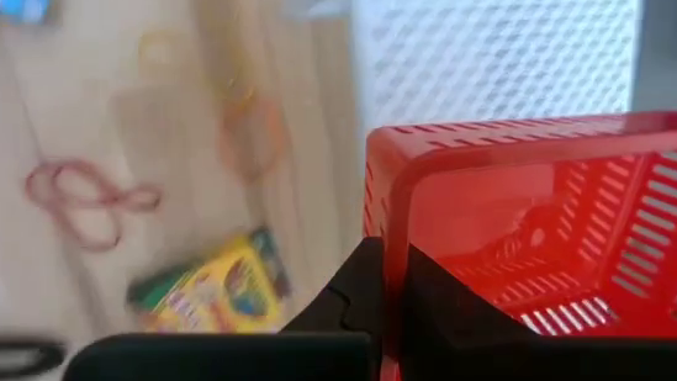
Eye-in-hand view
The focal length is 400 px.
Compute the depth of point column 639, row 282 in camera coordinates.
16.2 cm.
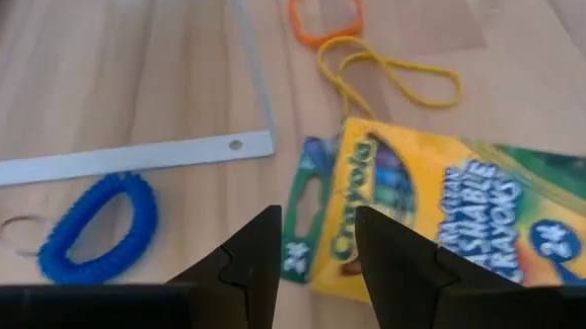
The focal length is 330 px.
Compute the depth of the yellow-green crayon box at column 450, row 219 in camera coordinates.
12.8 cm.
